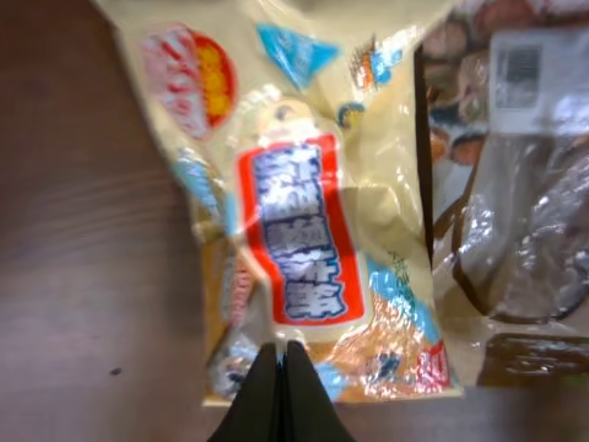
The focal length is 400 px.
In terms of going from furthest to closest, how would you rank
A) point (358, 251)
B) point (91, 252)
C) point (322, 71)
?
point (91, 252) > point (358, 251) > point (322, 71)

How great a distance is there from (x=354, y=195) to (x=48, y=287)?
18.8 cm

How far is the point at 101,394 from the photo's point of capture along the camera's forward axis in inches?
10.65

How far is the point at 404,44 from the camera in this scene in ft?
0.450

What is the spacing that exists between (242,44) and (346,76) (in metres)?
0.038

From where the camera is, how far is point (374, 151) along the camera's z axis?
16.1cm

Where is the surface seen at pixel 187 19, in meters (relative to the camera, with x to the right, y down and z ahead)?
(-0.037, -0.069, 0.135)

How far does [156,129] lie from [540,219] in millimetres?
169

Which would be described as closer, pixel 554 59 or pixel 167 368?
pixel 554 59

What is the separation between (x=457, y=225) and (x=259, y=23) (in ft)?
0.406

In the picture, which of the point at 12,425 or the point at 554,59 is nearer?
the point at 554,59

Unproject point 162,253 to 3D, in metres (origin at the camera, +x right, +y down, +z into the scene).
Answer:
(-0.073, 0.018, 0.218)

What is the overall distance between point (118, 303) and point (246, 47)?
0.563ft

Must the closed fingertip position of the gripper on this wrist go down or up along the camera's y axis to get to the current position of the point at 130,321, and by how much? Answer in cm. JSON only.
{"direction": "down", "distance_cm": 2.7}

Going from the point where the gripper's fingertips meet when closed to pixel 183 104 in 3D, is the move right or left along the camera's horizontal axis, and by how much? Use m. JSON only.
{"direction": "left", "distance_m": 0.038}

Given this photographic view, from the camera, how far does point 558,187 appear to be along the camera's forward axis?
171mm

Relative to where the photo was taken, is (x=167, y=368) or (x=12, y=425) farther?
(x=12, y=425)

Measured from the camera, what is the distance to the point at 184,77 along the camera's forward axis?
0.141 meters

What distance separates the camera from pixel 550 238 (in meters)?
0.181

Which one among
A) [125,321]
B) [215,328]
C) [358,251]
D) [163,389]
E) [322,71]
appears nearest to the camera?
[322,71]

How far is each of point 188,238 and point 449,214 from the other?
133 mm

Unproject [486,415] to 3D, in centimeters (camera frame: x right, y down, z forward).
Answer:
(13.4, 13.6, 27.9)

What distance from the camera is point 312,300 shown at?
0.562ft

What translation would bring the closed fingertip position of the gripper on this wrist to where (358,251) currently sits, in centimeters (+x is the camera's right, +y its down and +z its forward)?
(3.0, -2.1, 7.3)

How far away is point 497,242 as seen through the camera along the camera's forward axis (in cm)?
18.7

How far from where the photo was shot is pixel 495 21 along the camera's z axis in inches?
6.09

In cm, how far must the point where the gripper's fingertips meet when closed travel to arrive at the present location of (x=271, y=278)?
7.7
